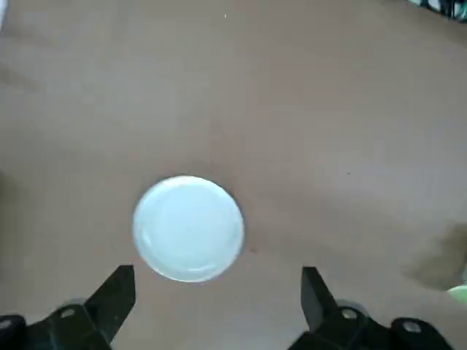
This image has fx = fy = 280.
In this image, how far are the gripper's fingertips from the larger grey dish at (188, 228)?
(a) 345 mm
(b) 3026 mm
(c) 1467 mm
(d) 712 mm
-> (a) 345 mm
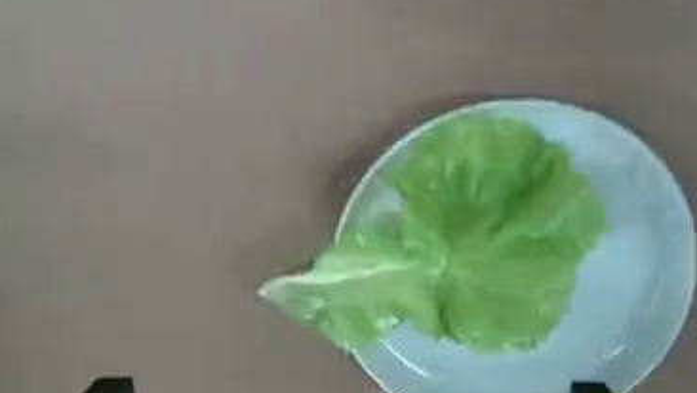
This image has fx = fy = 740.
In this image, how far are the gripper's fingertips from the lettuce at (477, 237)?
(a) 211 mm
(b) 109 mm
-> (a) 211 mm
